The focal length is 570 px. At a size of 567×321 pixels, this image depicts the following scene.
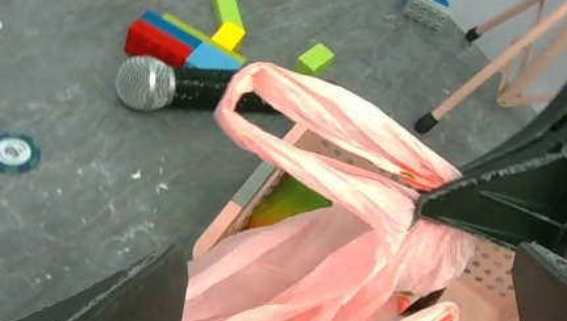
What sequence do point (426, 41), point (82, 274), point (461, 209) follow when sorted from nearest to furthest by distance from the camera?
1. point (461, 209)
2. point (82, 274)
3. point (426, 41)

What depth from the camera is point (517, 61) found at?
0.77m

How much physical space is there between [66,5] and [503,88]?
55.0cm

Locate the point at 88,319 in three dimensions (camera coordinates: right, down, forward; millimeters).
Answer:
(-31, 26, 97)

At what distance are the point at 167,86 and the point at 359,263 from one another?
328 mm

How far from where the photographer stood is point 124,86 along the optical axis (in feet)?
1.79

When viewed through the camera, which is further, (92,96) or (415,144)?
(92,96)

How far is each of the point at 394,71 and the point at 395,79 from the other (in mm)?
17

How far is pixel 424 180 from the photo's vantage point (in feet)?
0.97

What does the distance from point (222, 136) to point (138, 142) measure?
0.08 metres

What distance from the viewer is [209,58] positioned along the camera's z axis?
0.60 meters

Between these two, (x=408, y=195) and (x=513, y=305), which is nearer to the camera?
(x=408, y=195)

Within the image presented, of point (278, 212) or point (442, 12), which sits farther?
point (442, 12)

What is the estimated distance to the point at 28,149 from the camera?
0.51 m

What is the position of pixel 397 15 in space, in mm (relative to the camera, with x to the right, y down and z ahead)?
(174, -219, 853)

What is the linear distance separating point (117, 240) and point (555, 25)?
562 mm

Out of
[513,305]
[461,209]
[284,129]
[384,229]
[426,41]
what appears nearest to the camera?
[384,229]

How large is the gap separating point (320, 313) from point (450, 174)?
10.3 cm

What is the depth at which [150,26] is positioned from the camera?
601 mm

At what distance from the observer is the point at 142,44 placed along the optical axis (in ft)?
1.96

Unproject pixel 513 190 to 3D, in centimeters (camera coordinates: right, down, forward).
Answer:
(12.5, 1.6, 29.5)

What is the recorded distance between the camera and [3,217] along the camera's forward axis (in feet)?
1.52

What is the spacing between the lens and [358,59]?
2.454 feet
